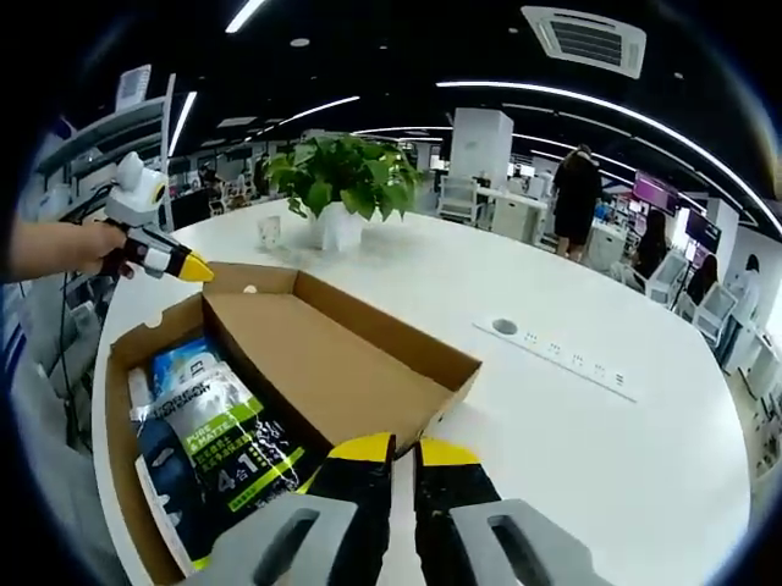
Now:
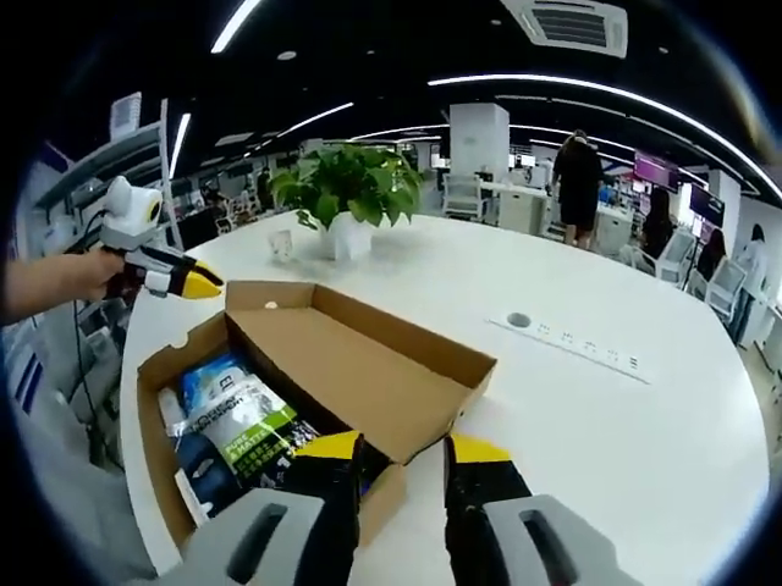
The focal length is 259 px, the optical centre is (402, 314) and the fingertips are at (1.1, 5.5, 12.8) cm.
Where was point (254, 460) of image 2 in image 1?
[214, 454]
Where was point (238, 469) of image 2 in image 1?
[197, 462]
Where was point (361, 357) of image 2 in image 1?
[338, 350]
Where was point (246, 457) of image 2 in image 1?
[206, 449]
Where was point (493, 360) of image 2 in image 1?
[477, 363]
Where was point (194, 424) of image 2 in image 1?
[159, 409]
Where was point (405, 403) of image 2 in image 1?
[380, 403]
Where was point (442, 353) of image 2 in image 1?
[425, 352]
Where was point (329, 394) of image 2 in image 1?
[298, 388]
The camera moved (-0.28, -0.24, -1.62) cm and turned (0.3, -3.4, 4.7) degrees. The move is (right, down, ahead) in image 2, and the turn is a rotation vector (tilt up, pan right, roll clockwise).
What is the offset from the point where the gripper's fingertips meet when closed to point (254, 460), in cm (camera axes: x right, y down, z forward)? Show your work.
Same point in image 1: (214, 454)
Lens distortion: too large to triangulate
Estimated depth ≈ 14.4 cm
Right of the camera ≈ -10.8 cm
Down from the camera ≈ 10.7 cm
From the fingertips = (right, down, depth) − fingertips = (-10.8, 10.7, 14.4) − (1.1, 5.5, 12.8) = (-11.9, 5.2, 1.6) cm
Between the fingers? no
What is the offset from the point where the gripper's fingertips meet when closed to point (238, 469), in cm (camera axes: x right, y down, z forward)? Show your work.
Same point in image 1: (197, 462)
Lens distortion: too large to triangulate
Estimated depth ≈ 13.5 cm
Right of the camera ≈ -11.9 cm
Down from the camera ≈ 11.3 cm
From the fingertips = (right, down, depth) − fingertips = (-11.9, 11.3, 13.5) − (1.1, 5.5, 12.8) = (-13.0, 5.8, 0.7) cm
Between the fingers? no
